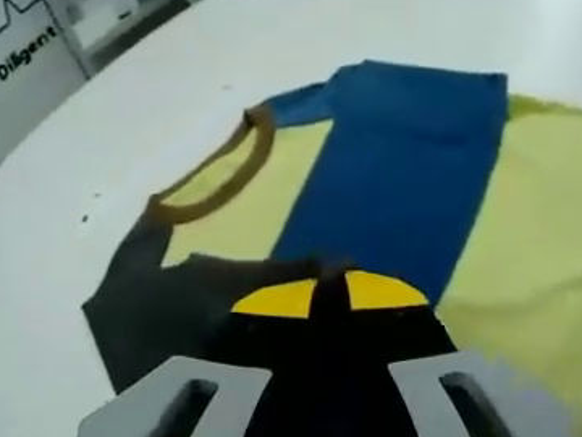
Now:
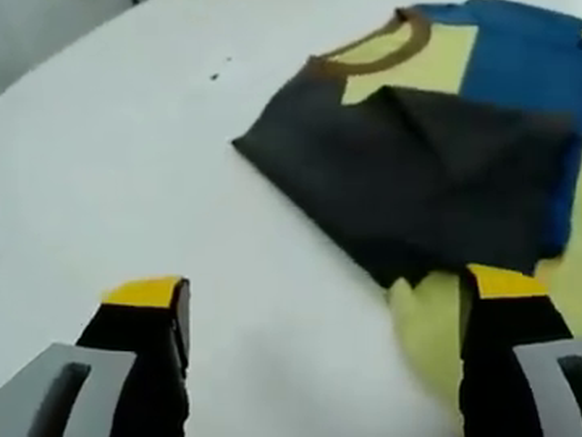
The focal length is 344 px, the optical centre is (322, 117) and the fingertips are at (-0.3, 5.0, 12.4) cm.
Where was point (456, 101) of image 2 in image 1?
[256, 270]
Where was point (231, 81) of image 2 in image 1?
[95, 224]
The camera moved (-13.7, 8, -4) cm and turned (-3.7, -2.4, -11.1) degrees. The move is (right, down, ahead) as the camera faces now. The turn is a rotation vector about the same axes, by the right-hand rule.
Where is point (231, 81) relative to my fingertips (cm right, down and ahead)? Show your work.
Match in image 1: (95, 224)
Lens distortion: too large to triangulate
Estimated depth ~ 32.9 cm
Right of the camera ~ -8.9 cm
Down from the camera ~ -3.5 cm
Offset = (right, down, depth) - fingertips = (-8.9, -3.5, 32.9) - (-0.3, 5.0, 12.4) = (-8.6, -8.5, 20.5) cm
Would the fingertips close on that exact spot? no
